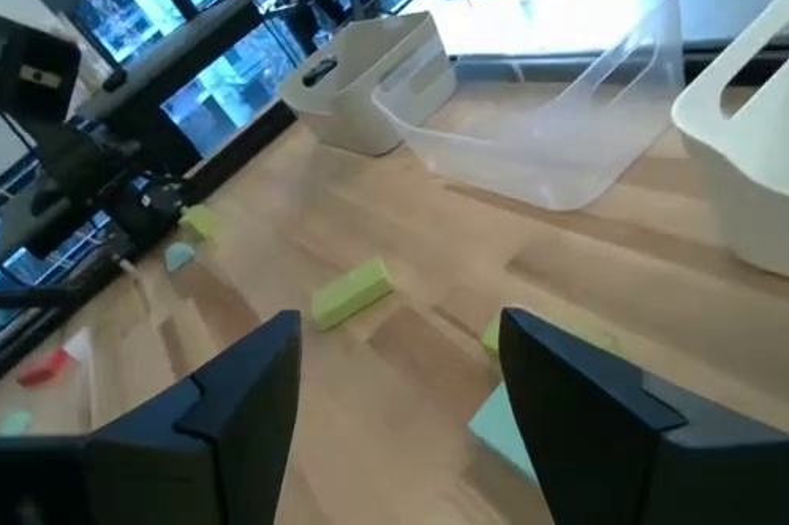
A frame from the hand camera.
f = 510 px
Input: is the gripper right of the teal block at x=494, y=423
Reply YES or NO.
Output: NO
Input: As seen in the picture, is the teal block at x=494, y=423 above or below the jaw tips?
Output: below
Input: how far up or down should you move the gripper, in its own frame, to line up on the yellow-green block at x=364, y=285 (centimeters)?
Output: 10.2 cm down
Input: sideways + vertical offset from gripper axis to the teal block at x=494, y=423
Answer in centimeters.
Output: 5.2 cm to the right, then 10.5 cm down
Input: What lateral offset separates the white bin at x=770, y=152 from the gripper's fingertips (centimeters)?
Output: 19.6 cm to the right
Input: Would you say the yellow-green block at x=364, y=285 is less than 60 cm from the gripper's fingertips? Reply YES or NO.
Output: YES
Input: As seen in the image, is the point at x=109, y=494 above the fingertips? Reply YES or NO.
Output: NO
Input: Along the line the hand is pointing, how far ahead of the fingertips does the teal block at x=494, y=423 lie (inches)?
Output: about 3.7 in
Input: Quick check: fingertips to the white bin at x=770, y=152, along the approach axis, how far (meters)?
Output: about 0.158 m
